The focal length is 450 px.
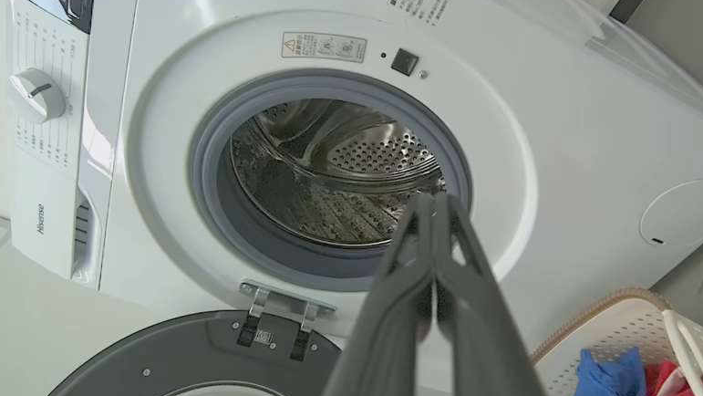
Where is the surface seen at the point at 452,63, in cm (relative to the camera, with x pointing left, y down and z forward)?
(-9.8, -13.3, 42.8)

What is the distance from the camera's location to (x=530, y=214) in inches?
20.45

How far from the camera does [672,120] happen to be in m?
0.417

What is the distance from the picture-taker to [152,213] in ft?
2.027

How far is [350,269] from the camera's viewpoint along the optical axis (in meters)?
0.678

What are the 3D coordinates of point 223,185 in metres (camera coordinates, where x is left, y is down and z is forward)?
(0.159, -0.017, 0.606)

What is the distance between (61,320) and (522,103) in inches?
51.57

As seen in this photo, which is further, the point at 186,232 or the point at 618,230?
the point at 186,232

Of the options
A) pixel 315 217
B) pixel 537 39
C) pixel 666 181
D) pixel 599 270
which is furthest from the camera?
pixel 315 217

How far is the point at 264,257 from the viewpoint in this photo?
0.654 metres

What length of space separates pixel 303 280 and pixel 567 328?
36.9cm

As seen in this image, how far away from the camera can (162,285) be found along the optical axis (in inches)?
26.94

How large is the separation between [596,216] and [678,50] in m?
0.451

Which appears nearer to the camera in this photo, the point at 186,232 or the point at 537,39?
the point at 537,39

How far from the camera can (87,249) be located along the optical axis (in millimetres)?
684

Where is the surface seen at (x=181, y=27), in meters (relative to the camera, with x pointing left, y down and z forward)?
(0.154, -0.157, 0.435)

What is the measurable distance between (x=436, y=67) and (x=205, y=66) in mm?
229

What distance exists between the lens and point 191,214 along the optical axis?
0.617 metres

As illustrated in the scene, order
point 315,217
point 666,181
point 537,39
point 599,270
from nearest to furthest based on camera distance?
point 537,39 < point 666,181 < point 599,270 < point 315,217

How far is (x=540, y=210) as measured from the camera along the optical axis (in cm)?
50.9

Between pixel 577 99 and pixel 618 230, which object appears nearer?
pixel 577 99

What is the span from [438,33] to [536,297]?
40.1 centimetres

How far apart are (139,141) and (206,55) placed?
14.9 cm
